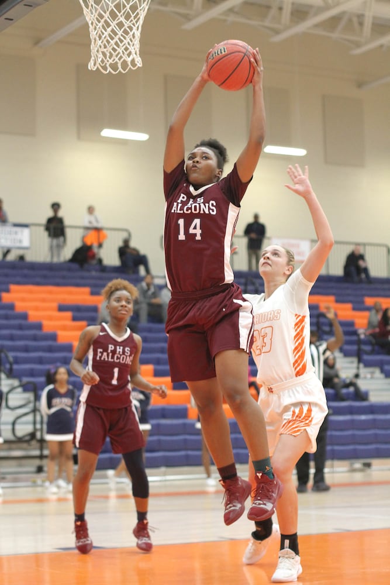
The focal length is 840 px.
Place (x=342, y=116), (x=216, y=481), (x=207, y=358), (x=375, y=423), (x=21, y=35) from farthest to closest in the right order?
(x=342, y=116), (x=21, y=35), (x=375, y=423), (x=216, y=481), (x=207, y=358)

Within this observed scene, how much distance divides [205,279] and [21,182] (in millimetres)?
18105

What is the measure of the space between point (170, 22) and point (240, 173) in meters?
19.8

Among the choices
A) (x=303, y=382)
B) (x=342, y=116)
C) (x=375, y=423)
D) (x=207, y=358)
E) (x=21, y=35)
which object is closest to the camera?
(x=207, y=358)

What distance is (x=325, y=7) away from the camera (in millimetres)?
20531

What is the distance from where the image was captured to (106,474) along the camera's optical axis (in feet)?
41.1

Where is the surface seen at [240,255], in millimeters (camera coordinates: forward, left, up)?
(23469, -1267, 1032)

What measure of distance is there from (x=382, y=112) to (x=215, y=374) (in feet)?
76.8

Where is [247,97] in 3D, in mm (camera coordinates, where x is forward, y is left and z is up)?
(24266, -1495, 5603)

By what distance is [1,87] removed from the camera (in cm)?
2100

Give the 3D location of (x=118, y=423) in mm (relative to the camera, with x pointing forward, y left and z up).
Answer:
(6410, 577, -996)

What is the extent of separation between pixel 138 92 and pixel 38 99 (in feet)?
9.08

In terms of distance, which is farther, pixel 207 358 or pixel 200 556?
pixel 200 556

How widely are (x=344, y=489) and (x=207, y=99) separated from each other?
15051 millimetres

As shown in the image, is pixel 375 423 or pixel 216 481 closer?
pixel 216 481

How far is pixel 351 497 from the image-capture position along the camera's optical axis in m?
9.98

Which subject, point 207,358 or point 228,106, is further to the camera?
point 228,106

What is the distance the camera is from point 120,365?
21.2 feet

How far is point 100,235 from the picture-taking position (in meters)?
20.1

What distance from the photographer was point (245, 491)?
14.4ft

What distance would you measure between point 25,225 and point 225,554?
13.2 m

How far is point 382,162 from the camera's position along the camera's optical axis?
26.5 m

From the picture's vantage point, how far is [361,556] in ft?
18.2
